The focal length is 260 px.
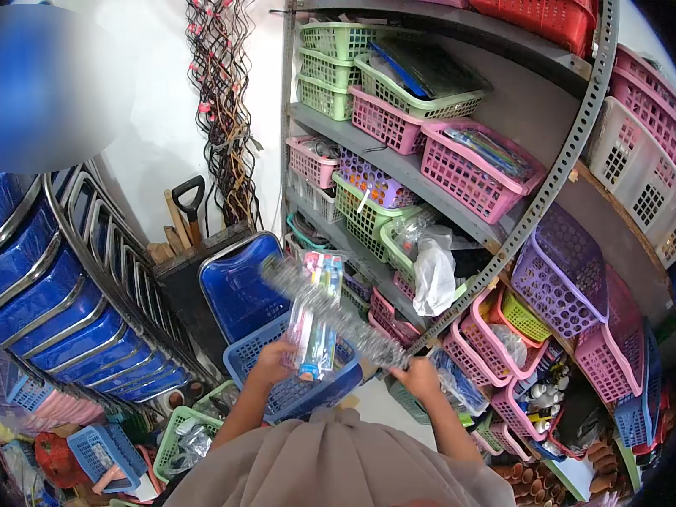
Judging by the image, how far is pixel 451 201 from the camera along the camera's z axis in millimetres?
589

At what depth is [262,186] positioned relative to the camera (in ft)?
4.042

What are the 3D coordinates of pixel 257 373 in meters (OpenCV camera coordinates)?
(-0.142, 0.217, 0.415)

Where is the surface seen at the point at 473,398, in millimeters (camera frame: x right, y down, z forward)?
(523, 548, 775)

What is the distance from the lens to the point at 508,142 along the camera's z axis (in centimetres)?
67.6

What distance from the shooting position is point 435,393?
426mm

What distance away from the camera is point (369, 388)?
1.260 metres

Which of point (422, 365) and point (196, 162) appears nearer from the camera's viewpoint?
point (422, 365)

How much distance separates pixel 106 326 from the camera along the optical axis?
379mm

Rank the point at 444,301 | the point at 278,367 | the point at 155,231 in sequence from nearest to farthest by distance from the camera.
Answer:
the point at 278,367 < the point at 444,301 < the point at 155,231

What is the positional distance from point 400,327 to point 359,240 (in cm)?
39.8

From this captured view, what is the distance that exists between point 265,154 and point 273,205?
29.2 cm

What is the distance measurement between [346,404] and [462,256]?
103.7cm

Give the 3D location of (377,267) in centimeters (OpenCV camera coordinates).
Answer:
(15.5, 5.3, 100.6)

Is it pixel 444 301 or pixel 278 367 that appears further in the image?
pixel 444 301

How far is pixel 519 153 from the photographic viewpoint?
2.111 feet

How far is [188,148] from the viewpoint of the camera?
799mm

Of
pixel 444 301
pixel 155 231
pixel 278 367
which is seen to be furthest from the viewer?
pixel 155 231

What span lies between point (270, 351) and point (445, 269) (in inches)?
19.00

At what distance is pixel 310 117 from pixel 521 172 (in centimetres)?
75.6

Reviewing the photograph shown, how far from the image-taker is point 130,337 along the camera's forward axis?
0.460 meters

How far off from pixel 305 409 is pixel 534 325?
807mm
